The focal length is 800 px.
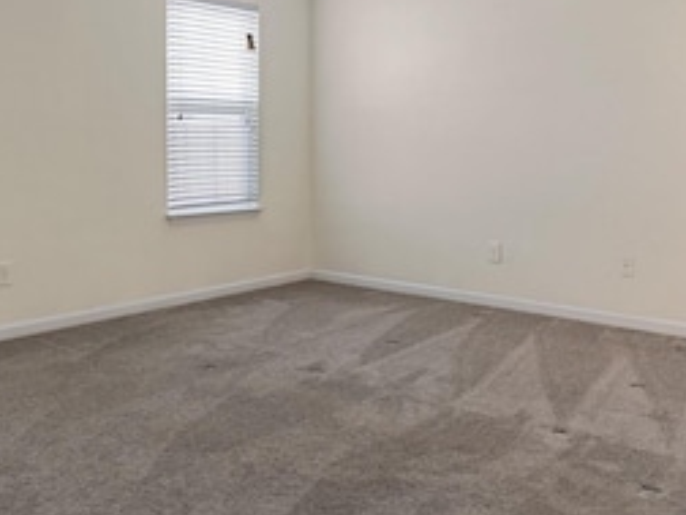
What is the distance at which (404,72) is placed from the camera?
605cm

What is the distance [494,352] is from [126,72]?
9.37 ft

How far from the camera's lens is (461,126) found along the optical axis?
19.1 ft

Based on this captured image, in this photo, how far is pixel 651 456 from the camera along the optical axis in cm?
329

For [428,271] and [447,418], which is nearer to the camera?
[447,418]

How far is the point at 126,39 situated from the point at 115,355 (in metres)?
2.10

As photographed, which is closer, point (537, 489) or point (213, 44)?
point (537, 489)

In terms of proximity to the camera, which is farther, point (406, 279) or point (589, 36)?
point (406, 279)

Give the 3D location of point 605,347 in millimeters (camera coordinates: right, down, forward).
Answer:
(1435, 465, 4853)

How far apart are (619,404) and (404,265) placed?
2565 mm

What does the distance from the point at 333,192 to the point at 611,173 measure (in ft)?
7.20

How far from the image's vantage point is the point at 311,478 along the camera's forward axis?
9.65ft

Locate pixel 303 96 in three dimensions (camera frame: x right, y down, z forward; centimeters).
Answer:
(-35, -136, 657)

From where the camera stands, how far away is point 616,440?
344cm

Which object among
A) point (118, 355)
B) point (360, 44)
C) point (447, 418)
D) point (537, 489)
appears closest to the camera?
point (537, 489)

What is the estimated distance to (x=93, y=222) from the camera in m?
4.97

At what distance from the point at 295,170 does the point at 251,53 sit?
41.5 inches

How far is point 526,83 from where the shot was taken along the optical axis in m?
5.51

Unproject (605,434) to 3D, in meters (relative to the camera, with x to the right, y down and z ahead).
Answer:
(1.02, 0.68, 3.50)

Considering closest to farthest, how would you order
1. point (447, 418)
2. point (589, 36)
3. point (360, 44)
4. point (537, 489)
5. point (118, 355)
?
point (537, 489) < point (447, 418) < point (118, 355) < point (589, 36) < point (360, 44)

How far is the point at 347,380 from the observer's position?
13.4 ft

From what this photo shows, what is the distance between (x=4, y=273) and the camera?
4.50 metres

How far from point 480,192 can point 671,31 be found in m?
1.59
